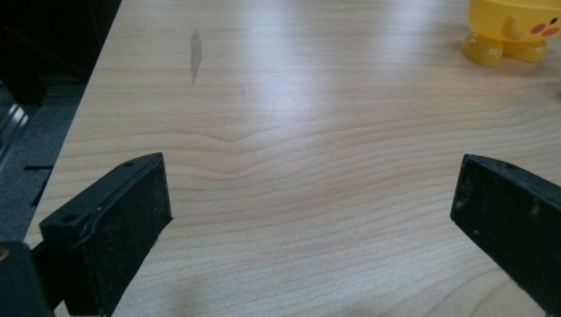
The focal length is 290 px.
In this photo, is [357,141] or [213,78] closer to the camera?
[357,141]

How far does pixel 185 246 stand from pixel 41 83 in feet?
3.689

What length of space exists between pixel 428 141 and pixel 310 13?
0.668 feet

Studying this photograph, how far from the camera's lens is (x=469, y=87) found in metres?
0.236

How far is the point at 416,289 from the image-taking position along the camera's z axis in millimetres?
120

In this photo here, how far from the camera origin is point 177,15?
0.900 feet

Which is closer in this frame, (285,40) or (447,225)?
(447,225)

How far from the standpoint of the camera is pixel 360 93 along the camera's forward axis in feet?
0.712

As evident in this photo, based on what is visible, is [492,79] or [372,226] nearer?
[372,226]

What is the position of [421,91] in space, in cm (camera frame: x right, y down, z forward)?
(11.1, -5.3, 22.6)

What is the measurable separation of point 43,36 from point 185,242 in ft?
3.174

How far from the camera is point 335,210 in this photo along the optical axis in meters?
0.143

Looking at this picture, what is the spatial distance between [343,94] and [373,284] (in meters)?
0.138

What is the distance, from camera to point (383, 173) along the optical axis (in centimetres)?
16.3

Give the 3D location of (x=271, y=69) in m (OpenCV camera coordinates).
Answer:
(-0.007, -0.071, 0.228)

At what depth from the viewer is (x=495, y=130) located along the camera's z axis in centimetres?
20.1

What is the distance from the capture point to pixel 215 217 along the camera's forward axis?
0.134m
